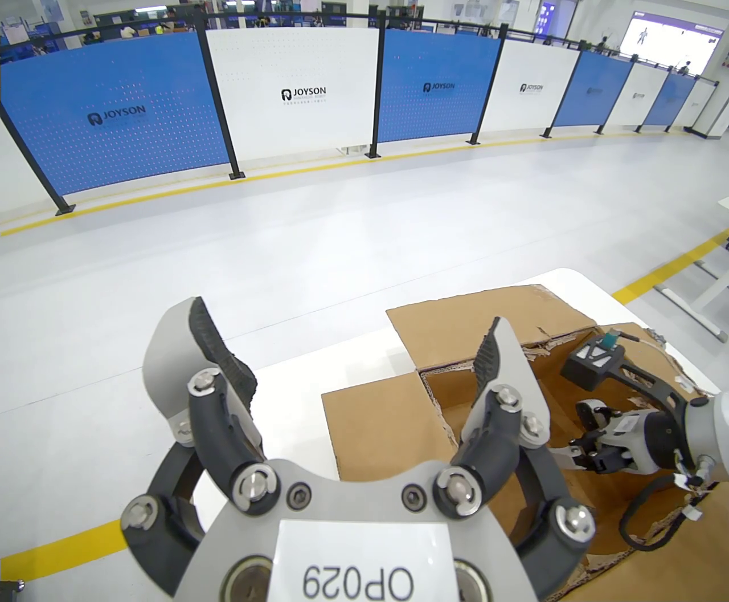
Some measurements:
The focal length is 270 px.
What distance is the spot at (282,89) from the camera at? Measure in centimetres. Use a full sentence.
The spot at (282,89) is at a depth of 212.9 cm.

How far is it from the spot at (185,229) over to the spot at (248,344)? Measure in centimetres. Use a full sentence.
A string stretched from the spot at (185,229) to the spot at (248,344) would measure 116.5 cm.

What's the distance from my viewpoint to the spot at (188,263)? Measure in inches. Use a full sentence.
In this image, the depth of the spot at (188,263) is roughly 65.0 in.

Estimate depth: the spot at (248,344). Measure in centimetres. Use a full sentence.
Relative to the camera, the spot at (248,344) sits at a depth of 128.3 cm.

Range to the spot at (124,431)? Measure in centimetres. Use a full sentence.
From where the picture was taken, the spot at (124,431) is about 101.8 cm away.

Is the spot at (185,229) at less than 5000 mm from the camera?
yes

